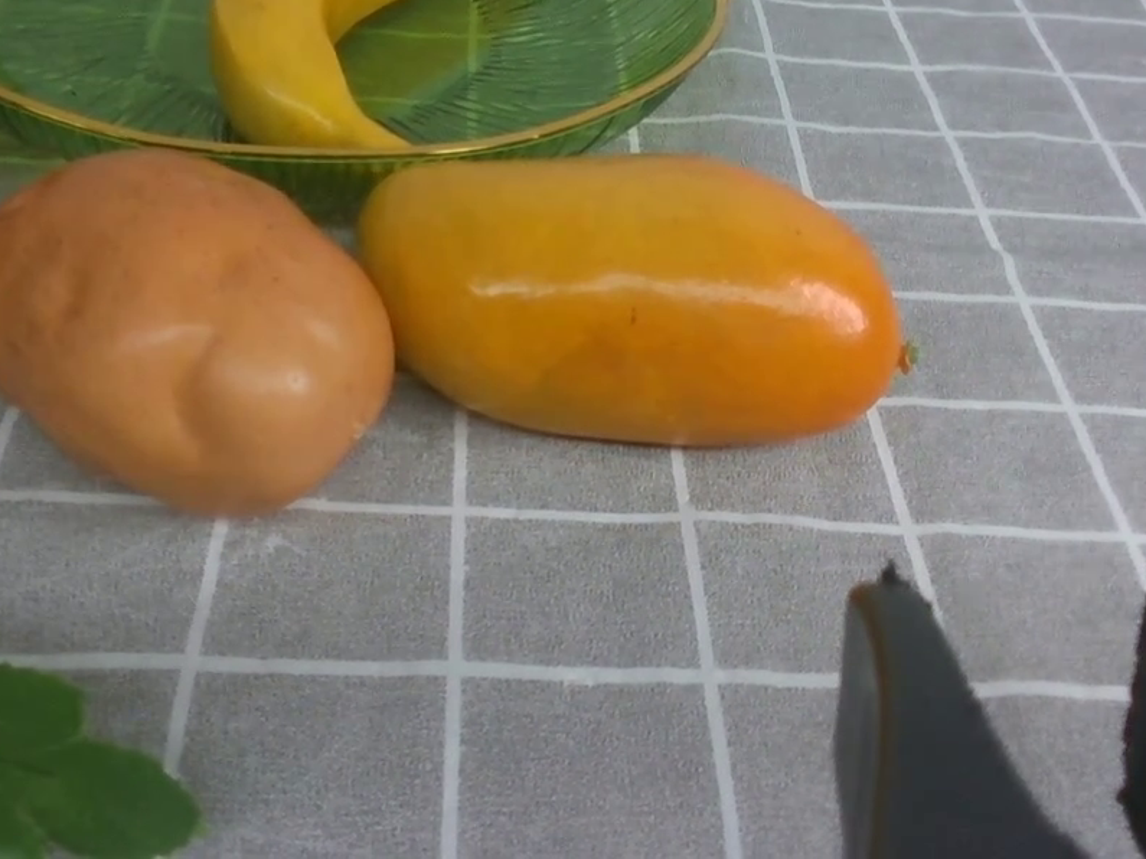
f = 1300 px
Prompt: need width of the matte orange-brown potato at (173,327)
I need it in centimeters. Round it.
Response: 8

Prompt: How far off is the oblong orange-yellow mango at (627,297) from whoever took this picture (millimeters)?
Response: 263

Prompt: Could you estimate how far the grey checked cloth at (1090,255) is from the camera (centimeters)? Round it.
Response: 36

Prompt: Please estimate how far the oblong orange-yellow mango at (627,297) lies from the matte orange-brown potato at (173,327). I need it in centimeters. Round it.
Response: 9

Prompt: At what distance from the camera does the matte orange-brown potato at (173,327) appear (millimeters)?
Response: 234

